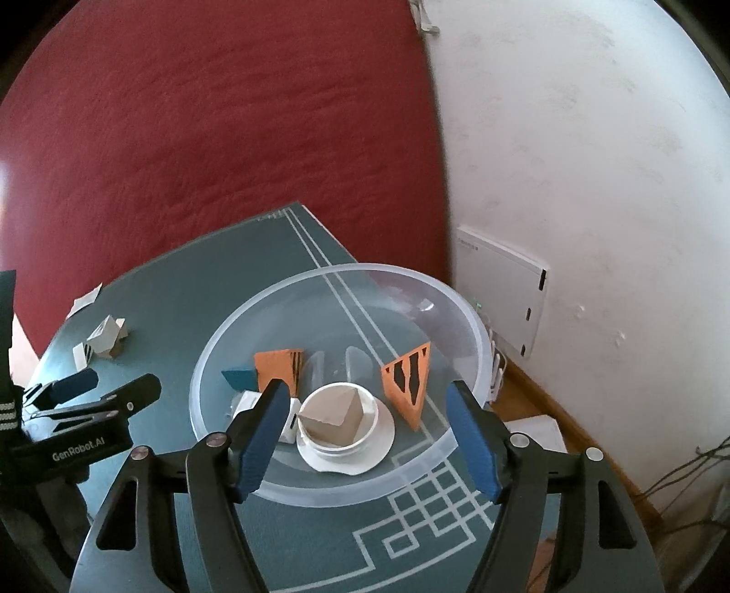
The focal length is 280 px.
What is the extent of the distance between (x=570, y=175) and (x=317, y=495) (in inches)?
28.03

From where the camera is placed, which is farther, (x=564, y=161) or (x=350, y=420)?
(x=564, y=161)

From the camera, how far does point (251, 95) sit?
1.764 ft

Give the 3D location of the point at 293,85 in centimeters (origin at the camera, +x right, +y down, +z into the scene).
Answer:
(-18.5, -59.4, 56.7)

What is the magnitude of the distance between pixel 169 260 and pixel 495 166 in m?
0.903

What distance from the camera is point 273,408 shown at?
92 mm

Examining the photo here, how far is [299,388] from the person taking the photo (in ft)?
0.702

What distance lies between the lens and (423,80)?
0.674 metres

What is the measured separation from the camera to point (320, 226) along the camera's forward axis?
20.49 inches

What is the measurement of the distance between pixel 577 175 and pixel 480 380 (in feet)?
1.952

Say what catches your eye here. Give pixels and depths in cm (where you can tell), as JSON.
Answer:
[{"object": "blue block", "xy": [237, 377], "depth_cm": 20.9}, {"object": "white box", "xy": [502, 292], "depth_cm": 83.9}, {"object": "white wall", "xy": [593, 160]}, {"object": "clear plastic bowl", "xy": [470, 319]}]

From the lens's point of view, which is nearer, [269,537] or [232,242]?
[269,537]

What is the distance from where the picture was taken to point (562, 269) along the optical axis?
58.3 cm

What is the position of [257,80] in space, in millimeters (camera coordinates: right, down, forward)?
(-276, -594, 522)

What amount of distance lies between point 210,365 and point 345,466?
0.475 ft

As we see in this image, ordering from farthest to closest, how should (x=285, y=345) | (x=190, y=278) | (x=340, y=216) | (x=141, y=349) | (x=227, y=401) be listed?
(x=340, y=216)
(x=190, y=278)
(x=141, y=349)
(x=285, y=345)
(x=227, y=401)

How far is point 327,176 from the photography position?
735 mm

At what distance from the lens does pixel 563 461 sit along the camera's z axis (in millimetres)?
61
